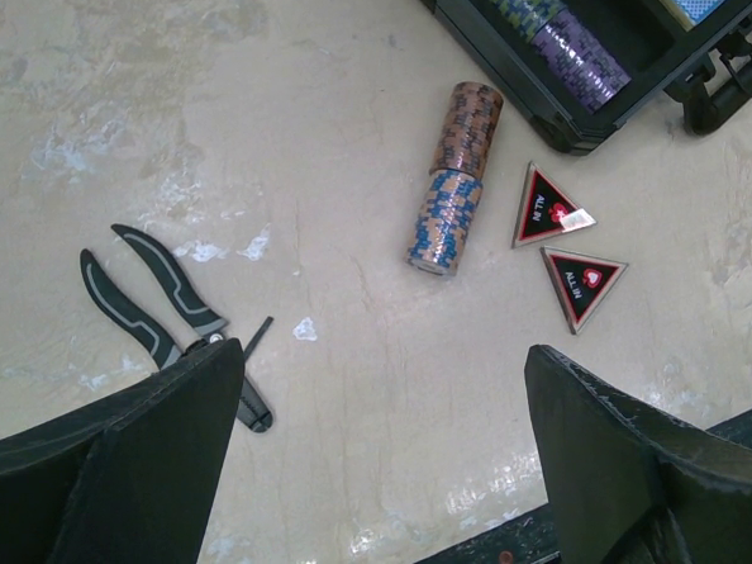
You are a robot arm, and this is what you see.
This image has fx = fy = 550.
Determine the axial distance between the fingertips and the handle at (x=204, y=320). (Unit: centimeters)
14.1
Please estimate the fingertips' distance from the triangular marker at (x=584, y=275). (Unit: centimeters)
30.3
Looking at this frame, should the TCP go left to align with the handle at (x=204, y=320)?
yes
